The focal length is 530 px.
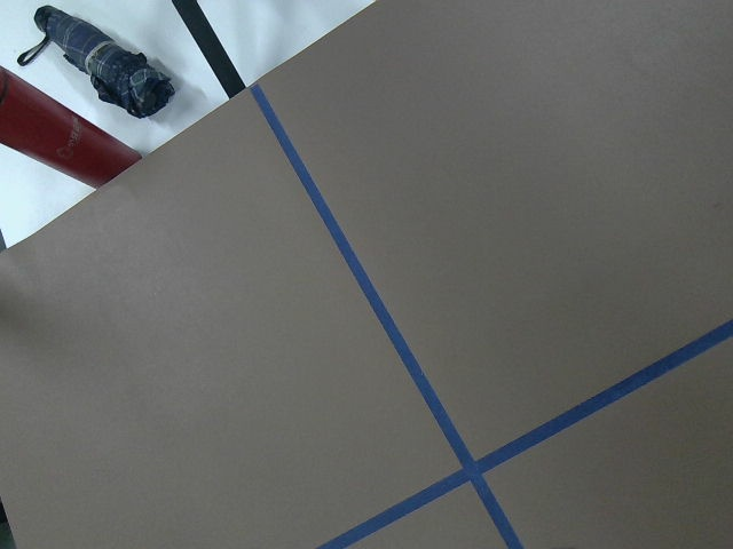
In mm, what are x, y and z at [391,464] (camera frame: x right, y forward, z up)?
(18, 410, -144)

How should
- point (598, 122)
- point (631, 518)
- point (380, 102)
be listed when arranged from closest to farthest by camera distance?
point (631, 518) < point (598, 122) < point (380, 102)

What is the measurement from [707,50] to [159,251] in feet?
1.515

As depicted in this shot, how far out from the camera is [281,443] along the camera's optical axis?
1.405ft

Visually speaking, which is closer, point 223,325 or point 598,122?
point 598,122

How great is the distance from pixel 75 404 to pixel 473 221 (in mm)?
377

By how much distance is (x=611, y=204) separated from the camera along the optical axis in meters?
0.396

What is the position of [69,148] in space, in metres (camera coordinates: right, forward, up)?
(-0.242, 0.431, 0.105)

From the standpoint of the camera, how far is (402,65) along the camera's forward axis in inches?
17.18

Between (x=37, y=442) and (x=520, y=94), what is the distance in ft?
1.663

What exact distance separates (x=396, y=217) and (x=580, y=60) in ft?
0.607

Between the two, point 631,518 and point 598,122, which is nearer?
point 631,518

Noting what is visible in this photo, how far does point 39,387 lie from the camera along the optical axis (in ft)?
1.558

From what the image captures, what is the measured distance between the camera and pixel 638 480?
376 mm

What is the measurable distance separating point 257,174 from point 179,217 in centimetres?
7.9

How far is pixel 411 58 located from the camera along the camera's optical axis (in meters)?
0.436

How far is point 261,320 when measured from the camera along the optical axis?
441 mm

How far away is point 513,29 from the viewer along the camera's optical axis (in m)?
0.422

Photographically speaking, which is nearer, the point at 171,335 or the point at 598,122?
the point at 598,122

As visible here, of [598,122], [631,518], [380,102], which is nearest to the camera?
[631,518]

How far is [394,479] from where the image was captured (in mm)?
408

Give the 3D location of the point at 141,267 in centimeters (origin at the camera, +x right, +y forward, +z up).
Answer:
(-19.7, 46.6, 0.9)

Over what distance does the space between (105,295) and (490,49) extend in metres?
0.386
